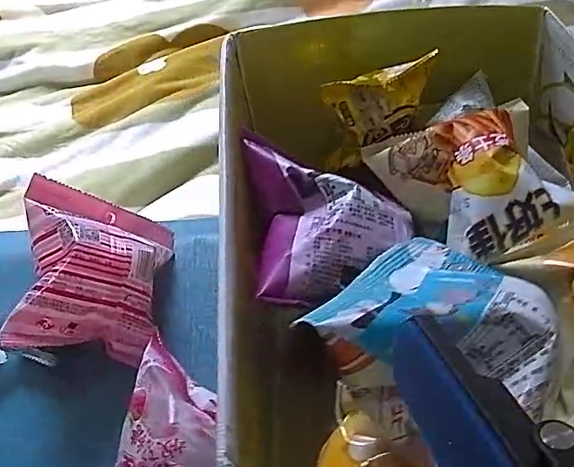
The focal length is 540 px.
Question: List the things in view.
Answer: Open box, assorted snack packets, patterned fabric, blue surface, gripper part

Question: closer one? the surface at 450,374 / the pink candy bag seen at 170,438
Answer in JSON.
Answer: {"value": "surface at 450,374"}

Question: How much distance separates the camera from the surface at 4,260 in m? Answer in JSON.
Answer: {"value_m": 0.398}

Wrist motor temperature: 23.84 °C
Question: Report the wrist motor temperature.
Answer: 23.84 °C

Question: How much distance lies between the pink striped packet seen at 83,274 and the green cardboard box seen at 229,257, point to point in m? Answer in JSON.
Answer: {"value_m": 0.113}

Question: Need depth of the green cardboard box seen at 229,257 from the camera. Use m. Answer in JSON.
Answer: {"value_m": 0.238}

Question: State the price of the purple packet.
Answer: Can't tell its price from a photo

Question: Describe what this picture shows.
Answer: An open box holding colourful snack packets stands beside two pink packets on a blue surface, with patterned fabric behind and a dark blue gripper part reaching in at the lower right.

